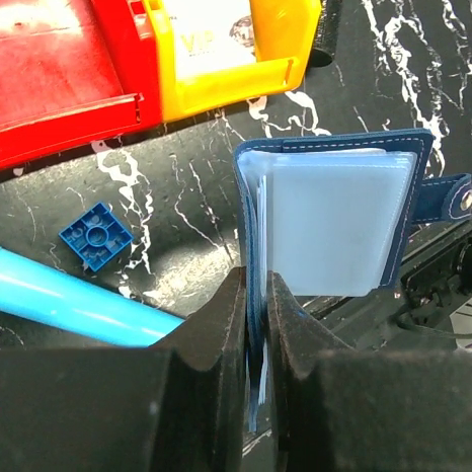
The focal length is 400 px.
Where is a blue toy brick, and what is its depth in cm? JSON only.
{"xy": [97, 236], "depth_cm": 25.5}
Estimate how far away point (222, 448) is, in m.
0.07
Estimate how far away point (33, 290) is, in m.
0.24
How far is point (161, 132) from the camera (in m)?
0.31
